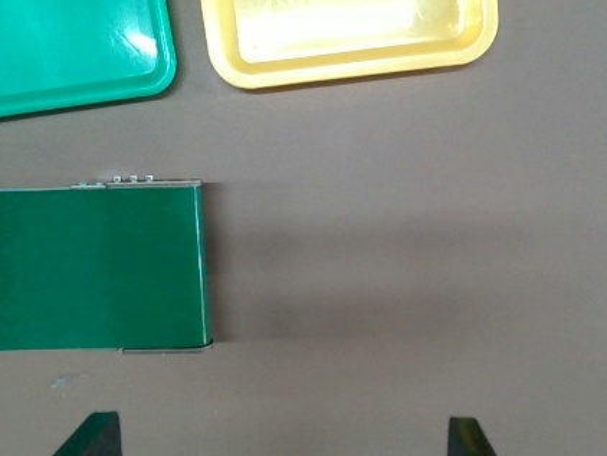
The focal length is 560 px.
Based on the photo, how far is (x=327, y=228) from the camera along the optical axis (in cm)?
55.9

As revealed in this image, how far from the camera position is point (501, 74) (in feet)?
1.713

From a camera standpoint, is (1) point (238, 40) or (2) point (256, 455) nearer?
(1) point (238, 40)

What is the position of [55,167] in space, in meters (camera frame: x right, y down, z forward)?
(-0.246, -0.060, 0.560)

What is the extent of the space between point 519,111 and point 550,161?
5.9 cm

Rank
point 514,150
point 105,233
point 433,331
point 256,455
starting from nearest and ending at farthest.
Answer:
point 105,233 → point 514,150 → point 433,331 → point 256,455

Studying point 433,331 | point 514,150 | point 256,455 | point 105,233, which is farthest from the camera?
point 256,455

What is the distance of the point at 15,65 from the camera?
0.543 metres

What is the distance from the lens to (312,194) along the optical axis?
21.80 inches

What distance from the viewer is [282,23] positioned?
1.718ft

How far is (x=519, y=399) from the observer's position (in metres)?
0.586

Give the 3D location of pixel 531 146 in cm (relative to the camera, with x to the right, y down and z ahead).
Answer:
(22.3, -8.0, 53.4)

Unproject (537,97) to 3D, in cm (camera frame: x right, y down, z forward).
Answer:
(22.5, -12.6, 52.5)

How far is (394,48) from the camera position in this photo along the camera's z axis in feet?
1.701

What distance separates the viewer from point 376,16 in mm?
518

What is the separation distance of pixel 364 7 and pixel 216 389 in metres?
0.415

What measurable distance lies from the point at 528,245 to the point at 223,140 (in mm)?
322

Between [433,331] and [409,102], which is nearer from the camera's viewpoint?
[409,102]

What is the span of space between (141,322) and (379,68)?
1.045 feet

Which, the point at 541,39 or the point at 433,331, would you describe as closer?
the point at 541,39

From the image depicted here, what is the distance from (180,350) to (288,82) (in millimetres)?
267

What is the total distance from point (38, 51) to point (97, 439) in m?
0.502

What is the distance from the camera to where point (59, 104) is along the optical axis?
0.527 m
